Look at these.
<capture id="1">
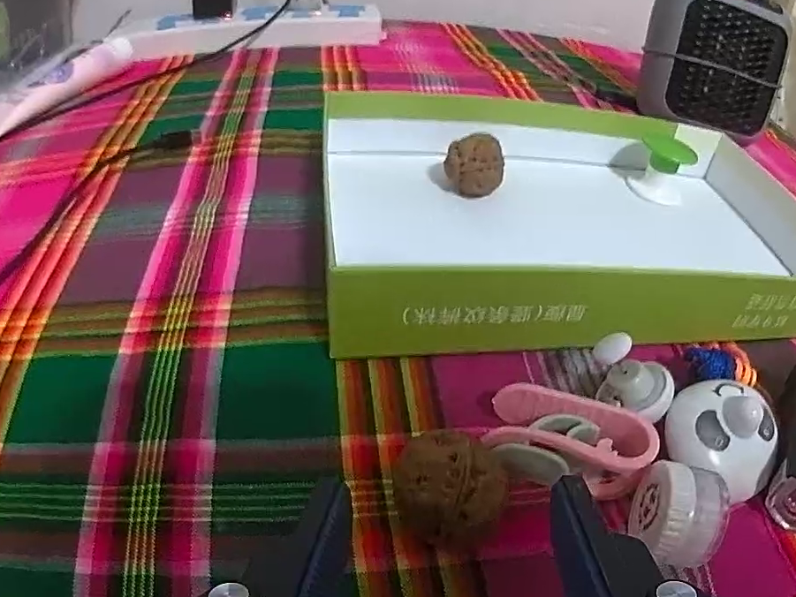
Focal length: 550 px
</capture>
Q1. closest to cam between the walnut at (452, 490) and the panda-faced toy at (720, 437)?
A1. the walnut

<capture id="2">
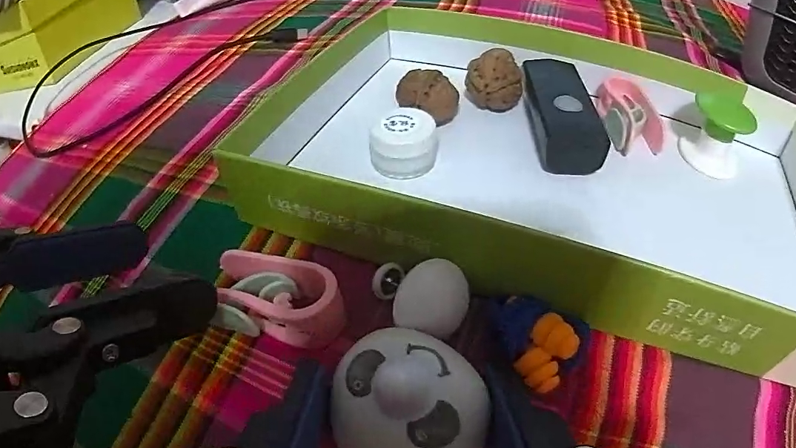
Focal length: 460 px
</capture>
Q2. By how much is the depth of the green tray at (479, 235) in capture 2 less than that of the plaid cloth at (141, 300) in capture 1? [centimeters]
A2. 5.4 centimetres

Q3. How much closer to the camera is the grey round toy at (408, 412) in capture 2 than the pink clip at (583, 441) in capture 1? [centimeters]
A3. 4.8 centimetres

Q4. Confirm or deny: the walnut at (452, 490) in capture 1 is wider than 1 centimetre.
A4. yes

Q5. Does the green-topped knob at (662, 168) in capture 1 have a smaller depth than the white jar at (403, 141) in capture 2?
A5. no

